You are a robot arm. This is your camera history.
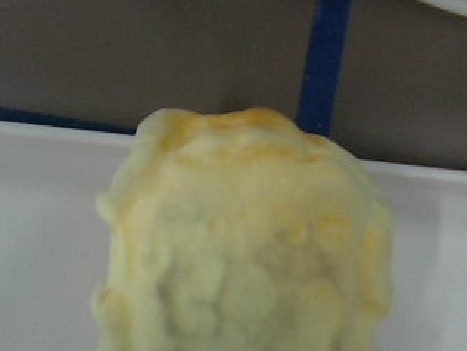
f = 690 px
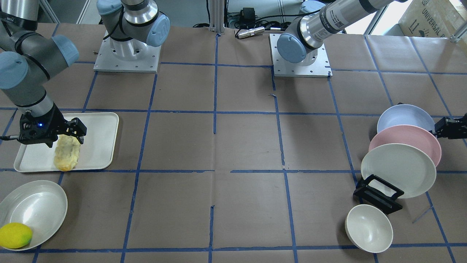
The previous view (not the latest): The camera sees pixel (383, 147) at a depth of 19.9 cm.
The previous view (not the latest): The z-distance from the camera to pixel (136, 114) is 19.0 cm.
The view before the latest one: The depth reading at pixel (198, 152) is 15.0 cm.
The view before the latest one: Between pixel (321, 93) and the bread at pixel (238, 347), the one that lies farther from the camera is pixel (321, 93).
